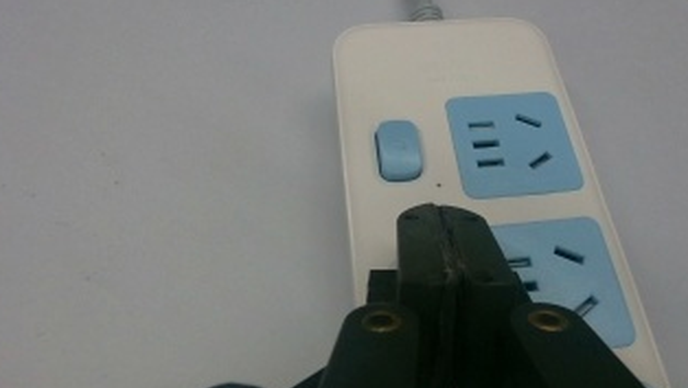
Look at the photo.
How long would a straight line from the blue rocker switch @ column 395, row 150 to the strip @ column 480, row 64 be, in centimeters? roughly 4.4 centimeters
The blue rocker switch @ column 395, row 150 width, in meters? It's about 0.012 meters across.
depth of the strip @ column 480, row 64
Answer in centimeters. I'd say 14.8 centimeters.
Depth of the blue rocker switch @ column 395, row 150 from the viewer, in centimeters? Looks like 13.0 centimeters.
